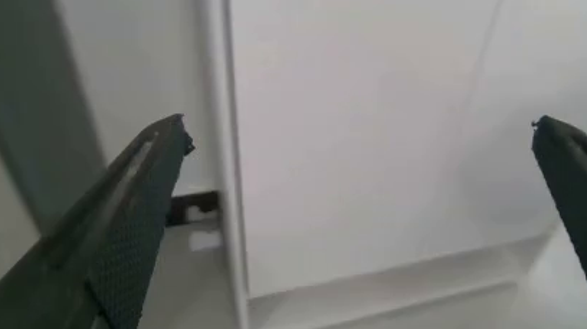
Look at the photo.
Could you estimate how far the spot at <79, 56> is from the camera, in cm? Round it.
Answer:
About 61 cm
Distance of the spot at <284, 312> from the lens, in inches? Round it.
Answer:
About 30 in
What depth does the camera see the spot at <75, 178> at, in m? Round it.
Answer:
About 0.58 m
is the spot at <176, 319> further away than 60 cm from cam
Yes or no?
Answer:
Yes
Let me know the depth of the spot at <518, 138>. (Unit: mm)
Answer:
About 552 mm
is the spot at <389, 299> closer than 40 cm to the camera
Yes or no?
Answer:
No
